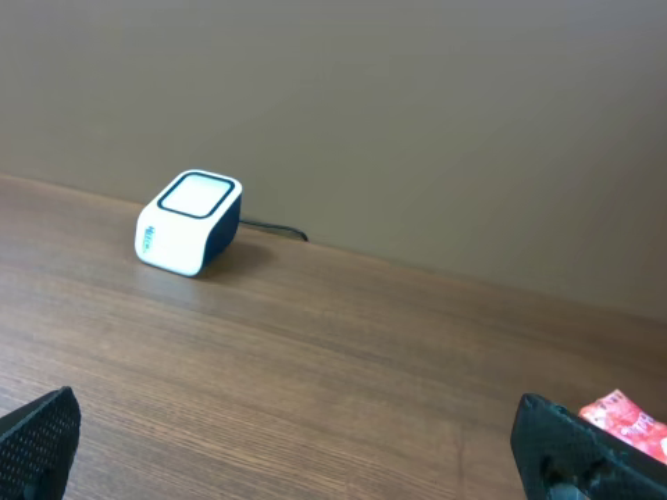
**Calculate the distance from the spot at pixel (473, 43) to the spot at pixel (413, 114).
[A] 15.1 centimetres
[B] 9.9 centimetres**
[B]

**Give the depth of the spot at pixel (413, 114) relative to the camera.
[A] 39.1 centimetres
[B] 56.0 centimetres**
[B]

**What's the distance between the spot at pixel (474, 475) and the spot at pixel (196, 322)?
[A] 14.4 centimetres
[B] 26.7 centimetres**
[B]

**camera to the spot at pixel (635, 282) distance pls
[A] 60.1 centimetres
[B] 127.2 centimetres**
[A]

